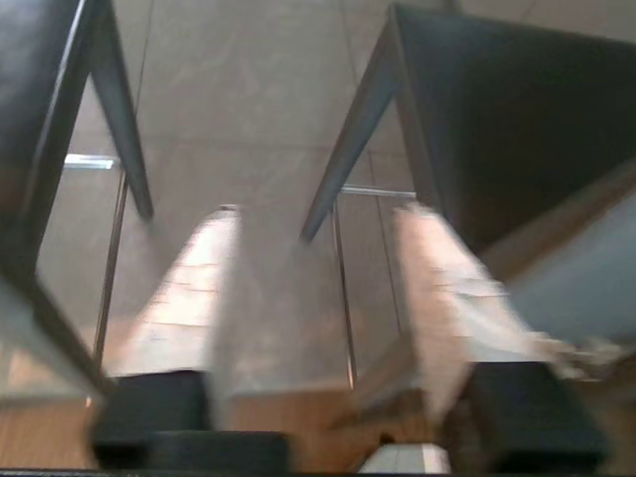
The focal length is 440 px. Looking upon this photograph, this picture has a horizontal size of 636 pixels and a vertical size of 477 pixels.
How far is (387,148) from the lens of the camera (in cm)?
121.4

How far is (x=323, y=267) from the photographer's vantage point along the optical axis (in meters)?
1.00

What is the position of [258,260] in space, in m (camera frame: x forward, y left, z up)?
(0.969, 0.132, -0.049)

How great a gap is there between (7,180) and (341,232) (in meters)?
0.79

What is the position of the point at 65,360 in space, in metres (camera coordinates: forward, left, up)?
(0.427, 0.259, -0.125)

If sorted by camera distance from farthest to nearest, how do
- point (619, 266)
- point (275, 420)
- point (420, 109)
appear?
point (275, 420), point (420, 109), point (619, 266)

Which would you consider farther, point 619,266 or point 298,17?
point 298,17

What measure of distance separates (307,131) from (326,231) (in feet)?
1.00

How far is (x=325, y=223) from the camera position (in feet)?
3.47

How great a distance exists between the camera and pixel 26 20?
1.309ft

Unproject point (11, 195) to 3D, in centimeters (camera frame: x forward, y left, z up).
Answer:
(31.4, 23.2, 3.3)

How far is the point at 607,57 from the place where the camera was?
586 mm

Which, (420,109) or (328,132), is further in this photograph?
(328,132)

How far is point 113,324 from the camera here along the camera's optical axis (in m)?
0.83

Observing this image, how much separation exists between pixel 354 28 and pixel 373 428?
118.3 centimetres

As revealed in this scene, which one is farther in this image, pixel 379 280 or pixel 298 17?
pixel 298 17

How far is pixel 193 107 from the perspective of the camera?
1.14 meters

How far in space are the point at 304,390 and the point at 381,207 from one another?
488mm

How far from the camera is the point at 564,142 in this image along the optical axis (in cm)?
49.7

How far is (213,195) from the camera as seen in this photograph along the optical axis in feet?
3.36

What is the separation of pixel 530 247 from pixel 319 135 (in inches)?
37.11

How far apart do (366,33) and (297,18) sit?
22.4 centimetres

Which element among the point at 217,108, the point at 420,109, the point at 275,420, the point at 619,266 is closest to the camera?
the point at 619,266
